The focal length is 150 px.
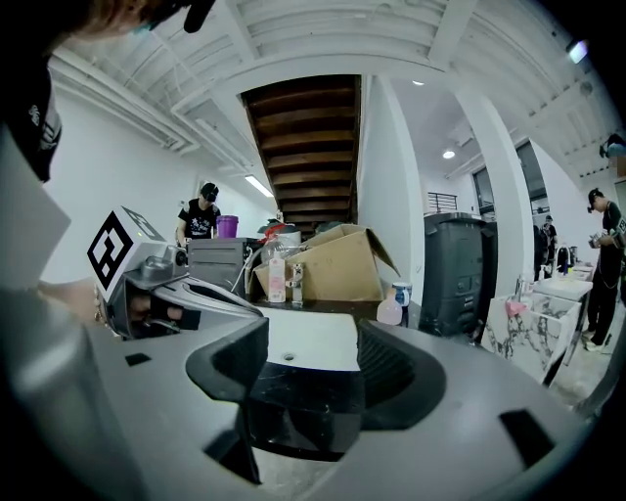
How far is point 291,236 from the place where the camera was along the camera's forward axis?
5.367 feet

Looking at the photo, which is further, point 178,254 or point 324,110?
point 324,110

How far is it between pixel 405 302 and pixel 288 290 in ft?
1.506

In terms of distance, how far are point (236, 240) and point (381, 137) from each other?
1468mm

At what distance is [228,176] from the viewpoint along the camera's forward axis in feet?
8.846

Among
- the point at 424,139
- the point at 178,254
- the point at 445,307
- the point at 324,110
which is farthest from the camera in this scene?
the point at 424,139

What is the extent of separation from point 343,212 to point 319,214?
1.496 feet

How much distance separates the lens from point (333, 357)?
272mm

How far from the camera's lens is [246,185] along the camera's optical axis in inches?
129.39

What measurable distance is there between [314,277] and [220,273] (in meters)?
0.631

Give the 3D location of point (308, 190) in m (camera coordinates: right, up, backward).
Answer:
(-0.075, 0.927, -2.283)

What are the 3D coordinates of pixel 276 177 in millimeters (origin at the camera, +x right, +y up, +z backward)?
(-564, 1074, -2097)

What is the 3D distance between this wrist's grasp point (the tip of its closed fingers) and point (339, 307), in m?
0.498

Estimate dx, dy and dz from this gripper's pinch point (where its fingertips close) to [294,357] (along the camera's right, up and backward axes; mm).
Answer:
(-32, -179, -163)

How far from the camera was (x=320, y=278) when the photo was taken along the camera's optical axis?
24.75 inches

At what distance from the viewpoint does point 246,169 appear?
2555 mm

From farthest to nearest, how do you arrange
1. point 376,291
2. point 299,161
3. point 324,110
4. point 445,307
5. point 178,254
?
point 299,161
point 324,110
point 445,307
point 376,291
point 178,254

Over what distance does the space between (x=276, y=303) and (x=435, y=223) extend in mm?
1097

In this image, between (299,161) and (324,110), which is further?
(299,161)

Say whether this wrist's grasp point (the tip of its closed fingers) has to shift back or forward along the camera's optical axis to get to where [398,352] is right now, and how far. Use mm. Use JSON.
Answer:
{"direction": "back", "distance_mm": 55}

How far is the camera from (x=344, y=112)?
4.218 feet

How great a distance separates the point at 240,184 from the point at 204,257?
2860 mm

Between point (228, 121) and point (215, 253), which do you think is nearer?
point (215, 253)

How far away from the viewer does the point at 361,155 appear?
1.875 meters

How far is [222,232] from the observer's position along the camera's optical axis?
946 mm

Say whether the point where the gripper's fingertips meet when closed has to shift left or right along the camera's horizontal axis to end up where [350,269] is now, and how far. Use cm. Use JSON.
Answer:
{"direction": "right", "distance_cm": 16.1}

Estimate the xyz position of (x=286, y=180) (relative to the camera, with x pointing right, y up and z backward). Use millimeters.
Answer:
(-407, 1011, -2084)
